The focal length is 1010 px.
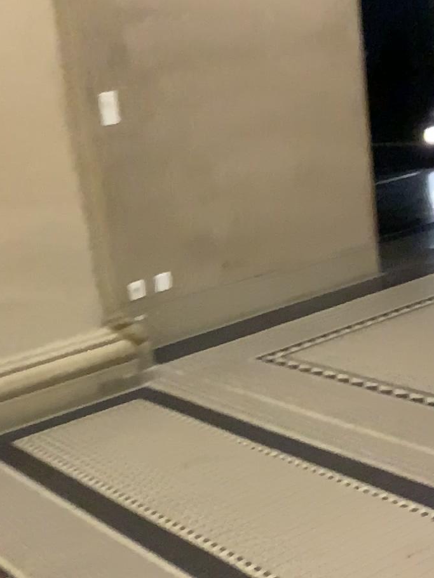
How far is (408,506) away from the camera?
117 inches

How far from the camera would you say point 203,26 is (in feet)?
16.4

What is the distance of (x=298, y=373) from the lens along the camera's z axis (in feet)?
13.9

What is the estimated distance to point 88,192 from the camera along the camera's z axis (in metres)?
4.42

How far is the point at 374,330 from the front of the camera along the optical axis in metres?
4.69

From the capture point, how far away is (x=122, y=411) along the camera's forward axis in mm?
4067

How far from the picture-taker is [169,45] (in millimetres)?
4869

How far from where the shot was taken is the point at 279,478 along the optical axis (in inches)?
129

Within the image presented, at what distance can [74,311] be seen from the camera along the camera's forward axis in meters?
4.30
